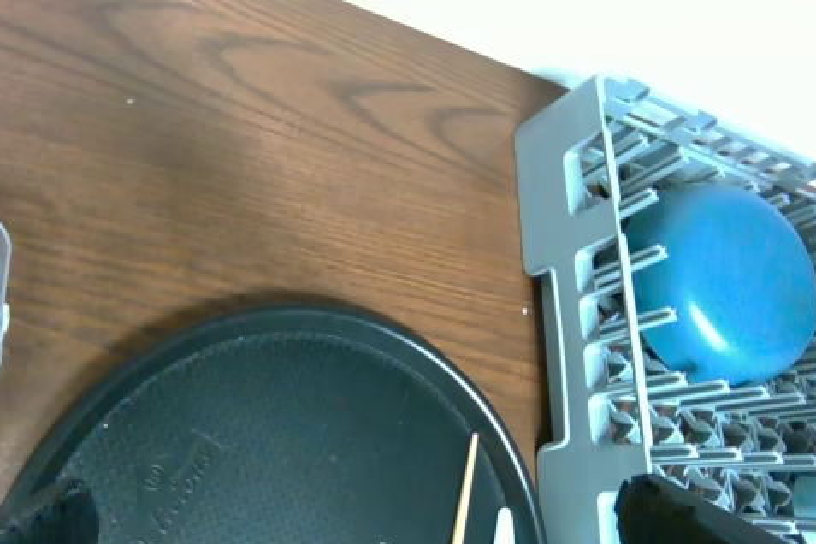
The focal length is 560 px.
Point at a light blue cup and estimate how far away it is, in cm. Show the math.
Location: (734, 279)
Edge pixels: (712, 188), (740, 384)
Span in the image = √((740 − 712)² + (384 − 188)²) = 198 px
Physical span ≈ 17.3 cm
Distance = focal length × physical span ÷ span in the image = 560 × 17.3 ÷ 198 = 48.9 cm
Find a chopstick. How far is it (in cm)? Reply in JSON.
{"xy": [471, 455], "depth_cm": 42.3}
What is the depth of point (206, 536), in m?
0.331
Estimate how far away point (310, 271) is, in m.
0.413
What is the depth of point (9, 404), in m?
0.307
